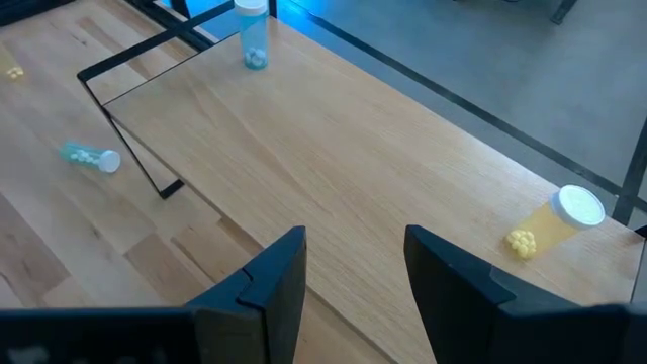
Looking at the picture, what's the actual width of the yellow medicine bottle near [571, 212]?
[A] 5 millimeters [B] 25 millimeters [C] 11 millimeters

[B]

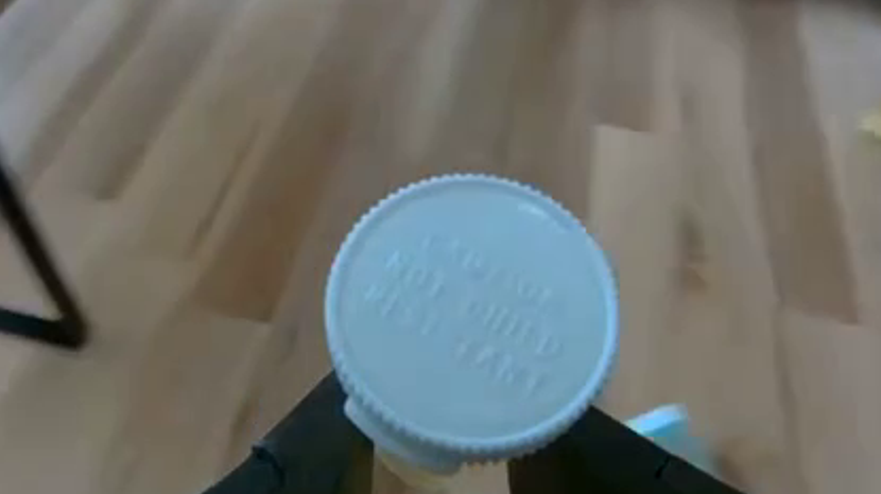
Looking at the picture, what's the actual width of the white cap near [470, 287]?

28 millimeters

